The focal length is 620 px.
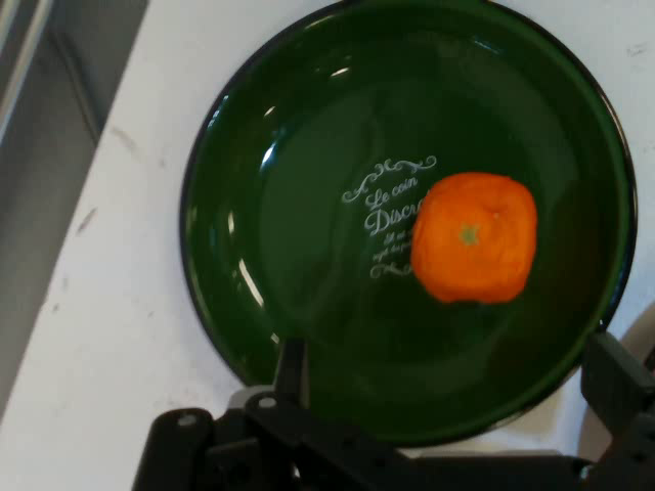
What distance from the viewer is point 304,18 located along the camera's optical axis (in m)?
0.332

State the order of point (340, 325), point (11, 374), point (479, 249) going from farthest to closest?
point (11, 374)
point (340, 325)
point (479, 249)

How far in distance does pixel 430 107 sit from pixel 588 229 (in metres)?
0.103

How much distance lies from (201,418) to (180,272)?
249 millimetres

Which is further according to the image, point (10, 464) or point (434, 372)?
point (10, 464)

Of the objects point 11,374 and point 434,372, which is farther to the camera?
point 11,374

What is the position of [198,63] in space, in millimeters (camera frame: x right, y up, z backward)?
(-79, 110, -376)

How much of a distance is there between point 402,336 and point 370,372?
0.026 m

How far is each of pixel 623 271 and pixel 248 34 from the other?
24.4 centimetres

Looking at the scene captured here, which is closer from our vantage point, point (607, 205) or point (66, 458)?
point (607, 205)

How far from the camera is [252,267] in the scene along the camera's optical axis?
0.347 meters

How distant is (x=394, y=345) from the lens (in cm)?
32.5

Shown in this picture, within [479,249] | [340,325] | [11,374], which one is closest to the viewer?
[479,249]

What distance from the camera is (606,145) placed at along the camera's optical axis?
0.936ft

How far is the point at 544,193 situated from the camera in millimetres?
314

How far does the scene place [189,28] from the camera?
1.248ft

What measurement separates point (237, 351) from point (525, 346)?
0.144 metres

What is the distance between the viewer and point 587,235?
297 mm

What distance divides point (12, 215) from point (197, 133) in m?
0.203

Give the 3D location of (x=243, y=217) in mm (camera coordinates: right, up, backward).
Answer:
(-48, 16, -350)

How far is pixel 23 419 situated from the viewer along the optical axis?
0.378m

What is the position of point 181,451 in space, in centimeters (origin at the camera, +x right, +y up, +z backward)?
(-2.6, -3.7, -11.2)

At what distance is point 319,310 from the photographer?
33.8cm
